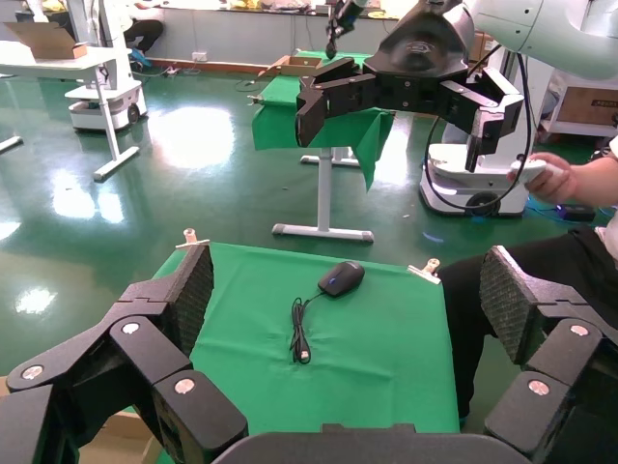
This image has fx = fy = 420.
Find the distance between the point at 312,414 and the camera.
613 millimetres.
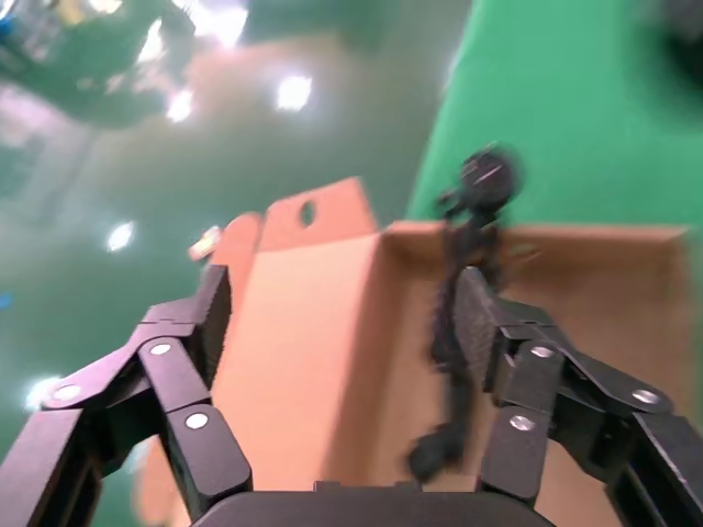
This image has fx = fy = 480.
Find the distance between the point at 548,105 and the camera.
391 millimetres.
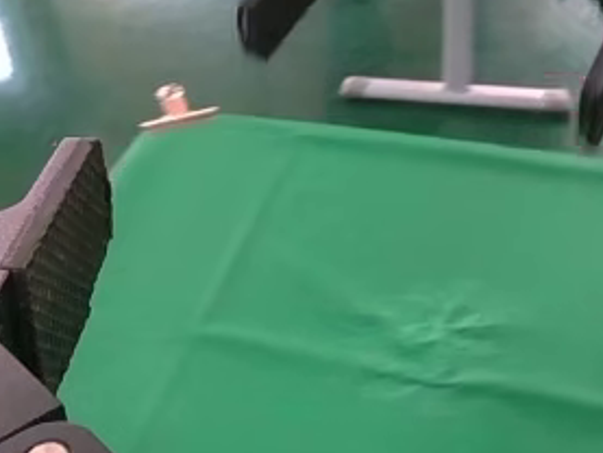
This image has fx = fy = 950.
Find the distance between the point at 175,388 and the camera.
709 millimetres.
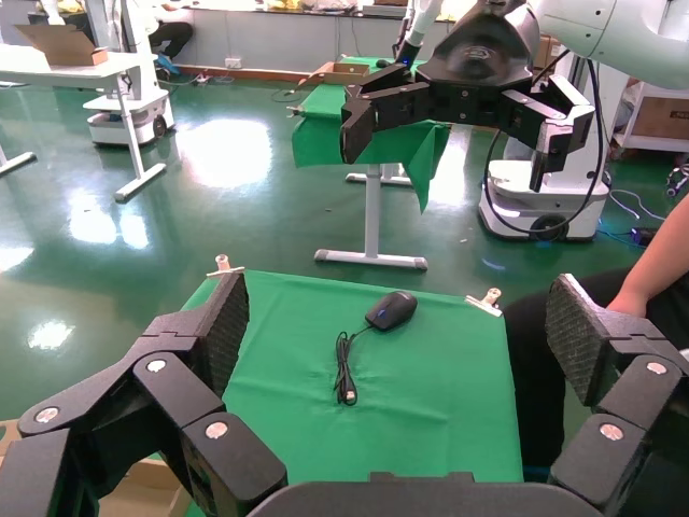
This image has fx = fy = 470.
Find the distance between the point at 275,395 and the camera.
701 millimetres.
